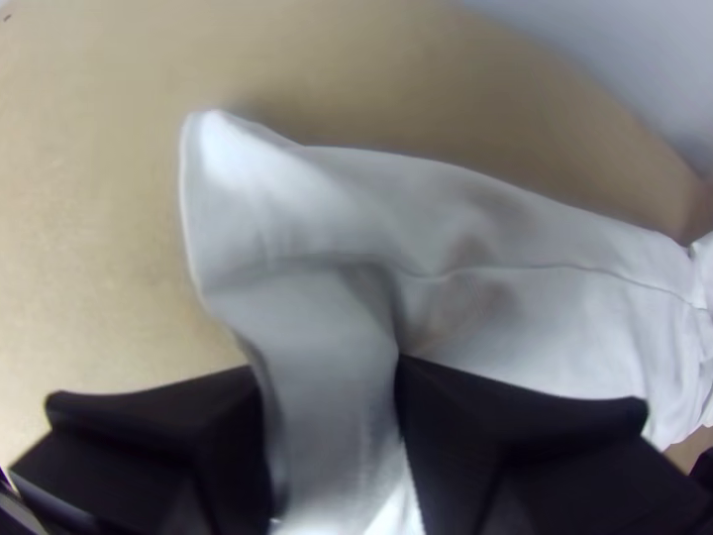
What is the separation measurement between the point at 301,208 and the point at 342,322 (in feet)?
0.138

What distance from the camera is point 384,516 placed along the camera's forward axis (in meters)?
0.111

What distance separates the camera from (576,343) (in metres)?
0.150

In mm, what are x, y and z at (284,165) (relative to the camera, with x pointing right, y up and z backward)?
(-25, 35, -113)

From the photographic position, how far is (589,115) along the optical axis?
0.181 meters

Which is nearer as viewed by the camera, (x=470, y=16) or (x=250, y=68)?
(x=250, y=68)

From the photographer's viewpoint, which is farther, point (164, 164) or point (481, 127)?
point (481, 127)

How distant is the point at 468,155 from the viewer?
0.135 metres

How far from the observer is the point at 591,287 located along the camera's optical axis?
15.1cm

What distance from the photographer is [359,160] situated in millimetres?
120

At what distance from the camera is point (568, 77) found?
180 mm

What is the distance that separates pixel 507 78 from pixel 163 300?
0.191 meters

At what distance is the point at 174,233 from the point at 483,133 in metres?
0.133

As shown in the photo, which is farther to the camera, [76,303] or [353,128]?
[353,128]

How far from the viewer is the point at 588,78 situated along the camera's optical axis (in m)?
0.193

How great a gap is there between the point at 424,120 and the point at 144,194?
110mm

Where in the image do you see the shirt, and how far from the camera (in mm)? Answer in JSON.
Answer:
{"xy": [509, 307], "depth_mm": 139}

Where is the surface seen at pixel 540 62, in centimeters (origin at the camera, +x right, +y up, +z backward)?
(12.0, 13.3, -16.9)
